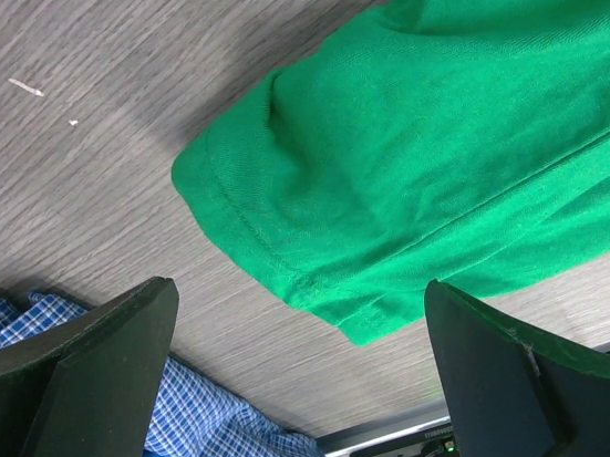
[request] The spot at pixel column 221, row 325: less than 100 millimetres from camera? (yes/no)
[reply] No.
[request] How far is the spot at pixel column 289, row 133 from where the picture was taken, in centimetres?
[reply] 14.0 centimetres.
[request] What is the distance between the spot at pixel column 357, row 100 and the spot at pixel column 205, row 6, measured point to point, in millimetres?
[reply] 57 millimetres.
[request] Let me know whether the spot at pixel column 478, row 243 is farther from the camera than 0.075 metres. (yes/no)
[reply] Yes.
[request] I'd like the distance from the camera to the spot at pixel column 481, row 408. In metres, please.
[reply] 0.102 metres.
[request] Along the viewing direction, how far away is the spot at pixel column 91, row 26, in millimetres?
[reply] 139 millimetres.
